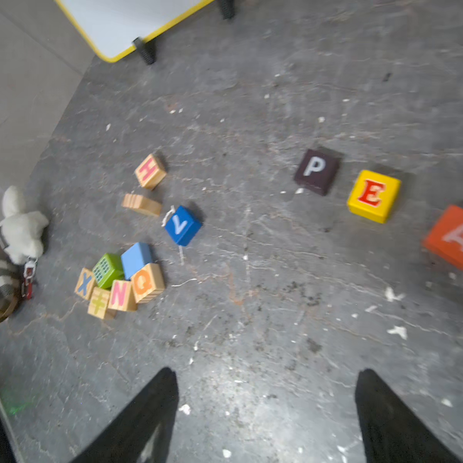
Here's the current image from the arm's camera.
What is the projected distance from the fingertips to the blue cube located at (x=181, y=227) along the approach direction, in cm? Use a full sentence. In the pointing direction, the distance still to close between the jaws and the blue cube located at (x=181, y=227) is 18.1 centimeters.
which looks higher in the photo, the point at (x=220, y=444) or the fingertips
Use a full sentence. The fingertips are higher in the photo.
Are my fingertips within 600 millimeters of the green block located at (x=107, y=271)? Yes.
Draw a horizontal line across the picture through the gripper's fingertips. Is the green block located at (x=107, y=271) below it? No.
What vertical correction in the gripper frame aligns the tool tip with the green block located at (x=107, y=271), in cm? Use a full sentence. The up/down move of the end effector in its own frame that lines it up with the green block located at (x=107, y=271) is 8.2 centimeters down.
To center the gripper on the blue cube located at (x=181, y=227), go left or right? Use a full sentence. The lateral correction needed for the blue cube located at (x=181, y=227) is to the left.
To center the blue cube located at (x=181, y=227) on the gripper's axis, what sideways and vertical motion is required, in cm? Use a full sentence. To center the blue cube located at (x=181, y=227) on the tool axis, the gripper moves 9.4 centimeters left and 2.9 centimeters down.
